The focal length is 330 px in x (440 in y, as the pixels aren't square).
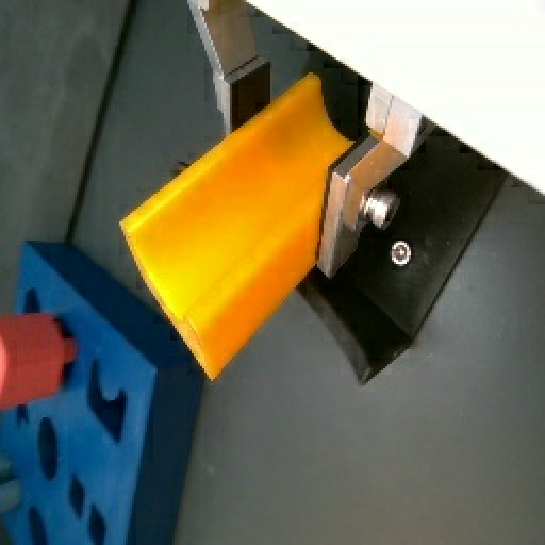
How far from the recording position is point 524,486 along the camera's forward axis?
0.148 meters

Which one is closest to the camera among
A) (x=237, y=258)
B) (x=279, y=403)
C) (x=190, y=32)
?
(x=237, y=258)

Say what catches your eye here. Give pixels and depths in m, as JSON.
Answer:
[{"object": "peg", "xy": [26, 358], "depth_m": 0.244}, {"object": "dark fixture", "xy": [416, 256], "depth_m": 0.168}]

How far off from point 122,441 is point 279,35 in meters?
0.239

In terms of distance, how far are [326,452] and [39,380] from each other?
22.1 cm

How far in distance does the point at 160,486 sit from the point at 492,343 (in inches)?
9.04

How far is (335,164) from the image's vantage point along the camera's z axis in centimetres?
11.6

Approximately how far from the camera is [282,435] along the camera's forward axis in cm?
22.0

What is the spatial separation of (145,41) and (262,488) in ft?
0.999

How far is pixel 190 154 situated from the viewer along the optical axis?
0.272 metres

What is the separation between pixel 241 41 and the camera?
0.469ft

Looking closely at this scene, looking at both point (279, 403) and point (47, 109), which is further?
point (47, 109)

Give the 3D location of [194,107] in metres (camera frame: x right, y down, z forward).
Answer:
(-0.058, -0.102, 0.270)

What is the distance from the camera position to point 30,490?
0.322 m

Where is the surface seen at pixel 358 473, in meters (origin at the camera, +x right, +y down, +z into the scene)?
(0.053, 0.086, 0.191)

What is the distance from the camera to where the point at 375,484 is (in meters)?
0.185

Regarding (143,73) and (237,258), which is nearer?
(237,258)

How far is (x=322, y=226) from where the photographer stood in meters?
0.133
